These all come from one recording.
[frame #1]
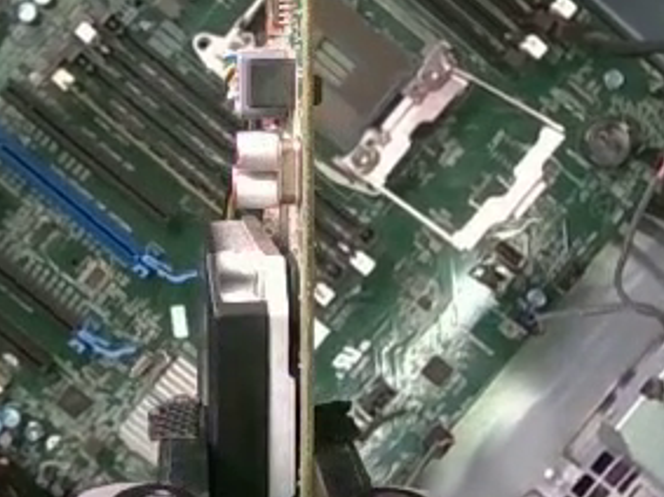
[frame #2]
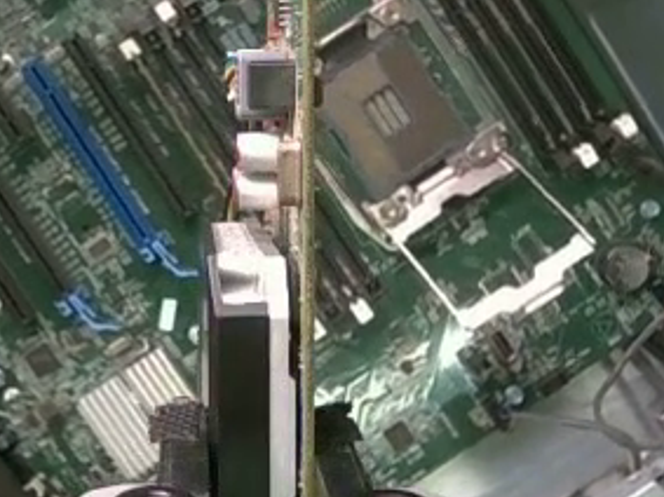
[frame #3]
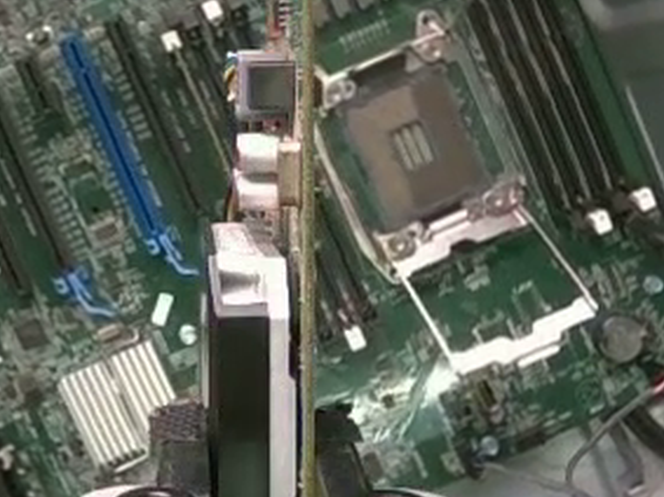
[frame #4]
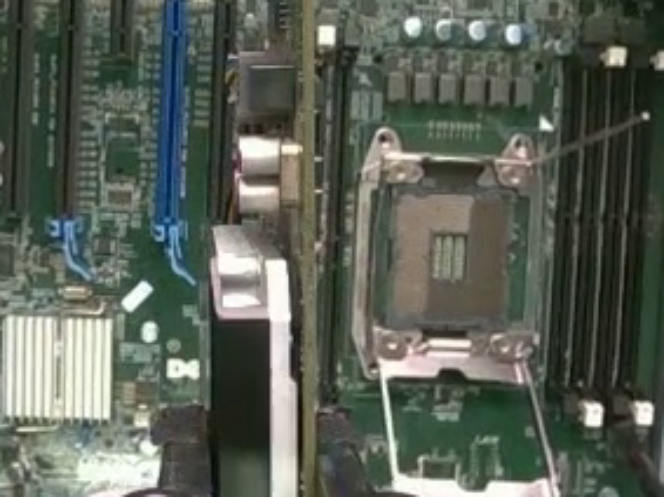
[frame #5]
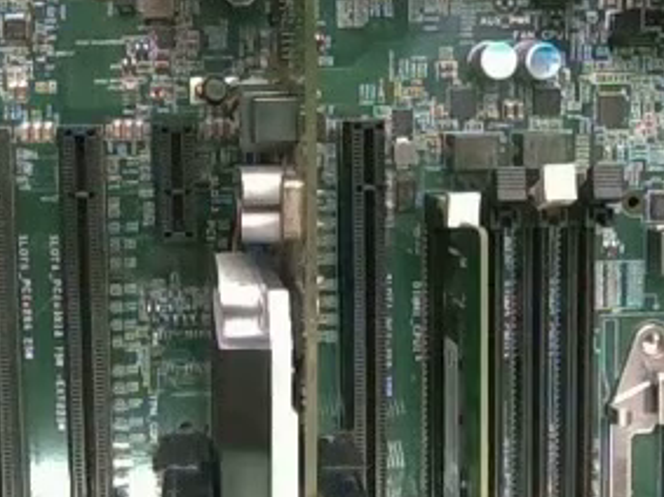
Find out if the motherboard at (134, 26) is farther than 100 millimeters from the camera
Yes
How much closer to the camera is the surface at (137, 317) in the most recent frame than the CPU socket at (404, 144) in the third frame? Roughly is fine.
198 millimeters
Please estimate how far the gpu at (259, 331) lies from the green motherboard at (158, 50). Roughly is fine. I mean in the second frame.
266 millimeters
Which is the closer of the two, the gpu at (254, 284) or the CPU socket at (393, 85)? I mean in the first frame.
The gpu
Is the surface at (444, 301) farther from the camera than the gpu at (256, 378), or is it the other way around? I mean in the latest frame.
The surface at (444, 301)
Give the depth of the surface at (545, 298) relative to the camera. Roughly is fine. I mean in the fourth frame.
401 millimeters
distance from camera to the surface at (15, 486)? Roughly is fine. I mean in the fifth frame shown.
205 millimeters
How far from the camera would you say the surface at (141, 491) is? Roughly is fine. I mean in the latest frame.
211 millimeters
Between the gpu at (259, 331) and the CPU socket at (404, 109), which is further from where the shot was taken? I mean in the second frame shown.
The CPU socket
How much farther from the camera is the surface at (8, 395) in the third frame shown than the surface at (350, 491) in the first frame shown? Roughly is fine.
260 millimeters
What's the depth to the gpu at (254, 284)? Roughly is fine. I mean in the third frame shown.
135 millimeters
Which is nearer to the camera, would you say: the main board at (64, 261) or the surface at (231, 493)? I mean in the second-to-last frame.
The surface at (231, 493)
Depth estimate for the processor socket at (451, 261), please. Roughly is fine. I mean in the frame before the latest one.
391 millimeters
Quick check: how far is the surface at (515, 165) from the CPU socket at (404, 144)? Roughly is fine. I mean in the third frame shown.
49 millimeters
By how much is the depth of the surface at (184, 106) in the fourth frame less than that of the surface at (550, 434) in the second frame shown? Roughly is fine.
76 millimeters
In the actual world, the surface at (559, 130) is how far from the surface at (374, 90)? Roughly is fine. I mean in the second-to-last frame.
79 millimeters
